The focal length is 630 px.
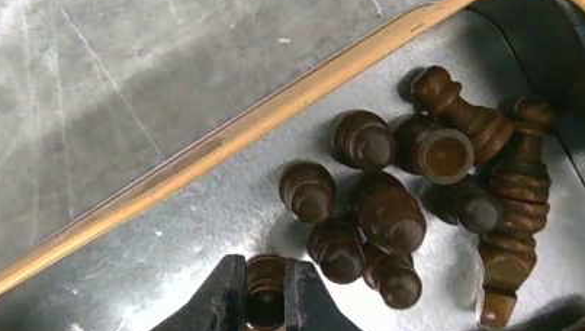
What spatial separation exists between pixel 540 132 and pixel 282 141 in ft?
0.228

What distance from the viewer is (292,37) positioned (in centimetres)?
17.8

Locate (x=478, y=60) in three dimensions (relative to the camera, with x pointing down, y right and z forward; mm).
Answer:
(-29, 52, 177)

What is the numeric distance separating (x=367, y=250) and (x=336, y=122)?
3.8 cm

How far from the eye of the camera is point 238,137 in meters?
0.126

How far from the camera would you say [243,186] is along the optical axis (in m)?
0.180

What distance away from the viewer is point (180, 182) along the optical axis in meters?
0.125

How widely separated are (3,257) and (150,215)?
0.045 metres

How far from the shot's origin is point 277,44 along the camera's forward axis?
7.01 inches

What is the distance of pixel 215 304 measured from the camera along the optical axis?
11.4 cm

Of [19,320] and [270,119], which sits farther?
[19,320]

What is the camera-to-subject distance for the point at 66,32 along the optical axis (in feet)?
0.575

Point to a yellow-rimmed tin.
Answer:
[321, 82]

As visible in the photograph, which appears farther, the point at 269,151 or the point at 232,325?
the point at 269,151

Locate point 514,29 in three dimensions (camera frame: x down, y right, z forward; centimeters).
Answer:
(-3.7, 6.0, 17.2)

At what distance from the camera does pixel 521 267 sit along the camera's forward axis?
16.6 centimetres

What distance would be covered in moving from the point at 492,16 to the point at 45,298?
149mm
